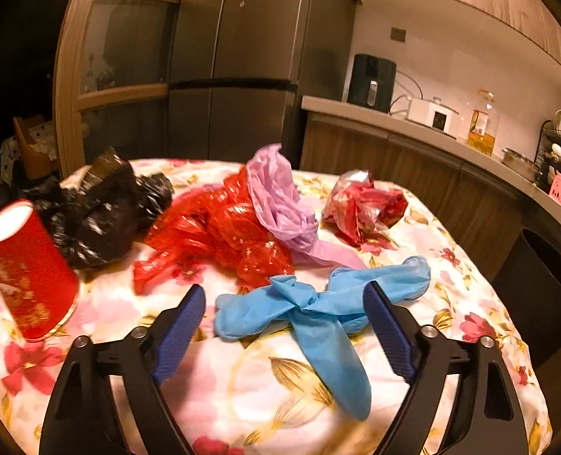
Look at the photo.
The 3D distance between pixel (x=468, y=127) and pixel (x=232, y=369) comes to 1.486 m.
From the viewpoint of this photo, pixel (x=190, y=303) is 0.094 m away.
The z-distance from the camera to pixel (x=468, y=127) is 0.871 m.
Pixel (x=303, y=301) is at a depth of 0.135 m.
